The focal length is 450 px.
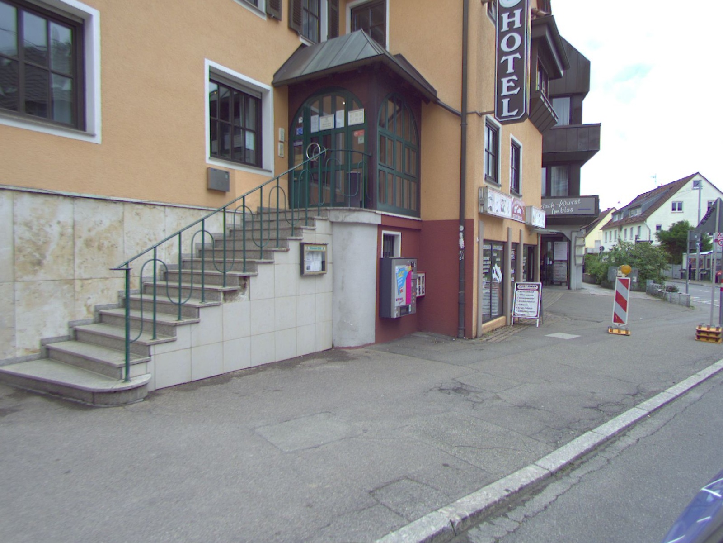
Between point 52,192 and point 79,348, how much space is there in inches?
71.7

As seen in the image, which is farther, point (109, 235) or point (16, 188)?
point (109, 235)

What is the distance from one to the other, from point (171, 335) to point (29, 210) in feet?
7.26

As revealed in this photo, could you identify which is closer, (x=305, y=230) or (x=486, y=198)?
(x=305, y=230)

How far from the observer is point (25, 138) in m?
5.03

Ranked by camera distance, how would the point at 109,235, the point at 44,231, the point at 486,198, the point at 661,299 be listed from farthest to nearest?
1. the point at 661,299
2. the point at 486,198
3. the point at 109,235
4. the point at 44,231

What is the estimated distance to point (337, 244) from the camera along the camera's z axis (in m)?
7.31

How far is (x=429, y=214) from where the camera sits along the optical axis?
9340mm

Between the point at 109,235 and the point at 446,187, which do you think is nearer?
the point at 109,235

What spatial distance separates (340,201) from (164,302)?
3.65 m

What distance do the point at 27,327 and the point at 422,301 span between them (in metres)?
6.72

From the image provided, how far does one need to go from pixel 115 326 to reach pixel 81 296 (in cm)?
61

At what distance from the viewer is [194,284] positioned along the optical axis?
18.7 ft

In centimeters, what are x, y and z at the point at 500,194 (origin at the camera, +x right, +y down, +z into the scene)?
(295, -156, 952)

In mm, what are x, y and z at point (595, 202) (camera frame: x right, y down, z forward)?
(9664, -2742, 18571)

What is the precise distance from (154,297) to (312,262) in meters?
2.26

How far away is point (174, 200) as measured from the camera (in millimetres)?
6628

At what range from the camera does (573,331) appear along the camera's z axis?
9.97m

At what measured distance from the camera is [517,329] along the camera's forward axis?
33.0ft

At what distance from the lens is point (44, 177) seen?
5.22 m

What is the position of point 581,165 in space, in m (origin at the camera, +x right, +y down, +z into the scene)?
(9.38, -4.34, 19.21)

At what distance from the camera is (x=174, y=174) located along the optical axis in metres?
6.64

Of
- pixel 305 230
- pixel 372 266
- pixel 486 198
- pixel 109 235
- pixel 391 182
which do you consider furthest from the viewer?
pixel 391 182
